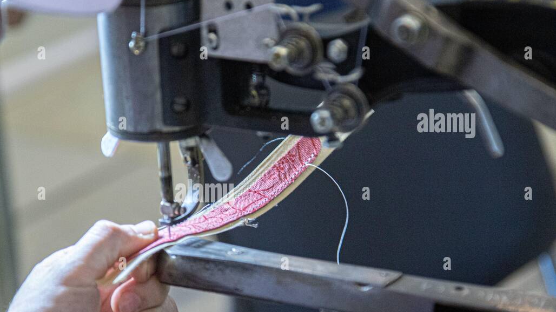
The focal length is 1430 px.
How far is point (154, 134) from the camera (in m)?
0.94
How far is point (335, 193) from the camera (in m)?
1.23
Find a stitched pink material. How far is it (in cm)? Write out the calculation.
Location: (248, 196)
Opposite edges: (140, 252), (321, 145)
Apparent size = √((321 - 140)² + (252 - 145)²) = 210 px
Real size ≈ 14.5 cm
Distance from the camera = focal length · real size / apparent size = 1430 · 14.5 / 210 = 98.7 cm
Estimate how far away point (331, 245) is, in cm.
128.2
